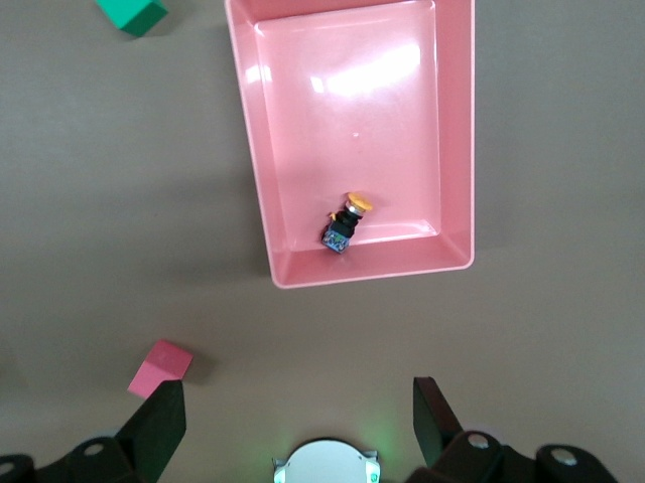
| hand lateral shift for the pink bin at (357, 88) | Right 0.06 meters. |
| fingers to the pink bin forward along the tool axis | 0.35 meters. |
| Vertical fingertip aim correction toward the pink bin (wrist cam) | Up. |
